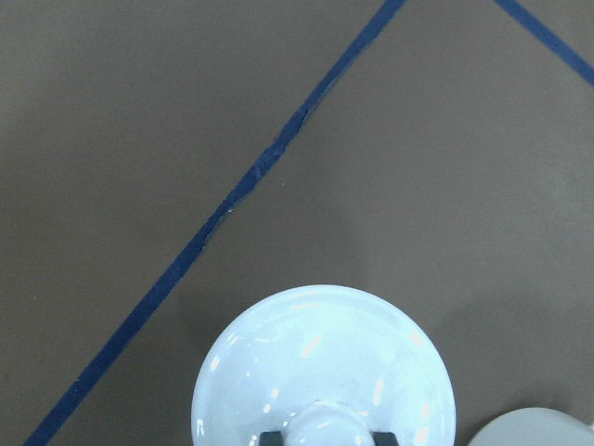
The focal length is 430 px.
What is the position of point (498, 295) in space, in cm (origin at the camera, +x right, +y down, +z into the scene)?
(12.3, 4.3, 26.2)

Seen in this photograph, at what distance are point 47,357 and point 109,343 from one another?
3.4cm

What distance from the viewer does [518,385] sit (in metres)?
0.261

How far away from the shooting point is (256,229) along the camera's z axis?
25.2 centimetres

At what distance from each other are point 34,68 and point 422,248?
250mm

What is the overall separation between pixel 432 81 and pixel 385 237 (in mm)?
100

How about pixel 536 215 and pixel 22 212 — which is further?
pixel 536 215

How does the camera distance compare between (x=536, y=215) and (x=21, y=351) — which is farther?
(x=536, y=215)

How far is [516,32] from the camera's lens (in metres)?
0.268

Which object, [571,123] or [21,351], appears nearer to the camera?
[21,351]

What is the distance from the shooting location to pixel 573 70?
27.0 centimetres

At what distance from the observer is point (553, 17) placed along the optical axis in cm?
27.1

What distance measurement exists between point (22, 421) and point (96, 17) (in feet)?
0.765

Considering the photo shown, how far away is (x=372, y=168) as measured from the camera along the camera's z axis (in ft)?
0.848

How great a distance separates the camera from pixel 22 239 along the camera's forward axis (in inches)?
9.53

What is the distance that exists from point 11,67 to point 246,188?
151mm

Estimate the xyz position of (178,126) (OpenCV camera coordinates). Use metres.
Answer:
(-0.069, -0.057, 0.251)

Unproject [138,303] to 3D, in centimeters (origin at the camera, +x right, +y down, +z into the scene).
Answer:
(-9.0, 4.5, 24.4)

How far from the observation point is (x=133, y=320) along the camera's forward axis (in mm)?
244

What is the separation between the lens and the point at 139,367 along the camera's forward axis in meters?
0.243

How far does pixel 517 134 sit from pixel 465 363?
5.67 inches
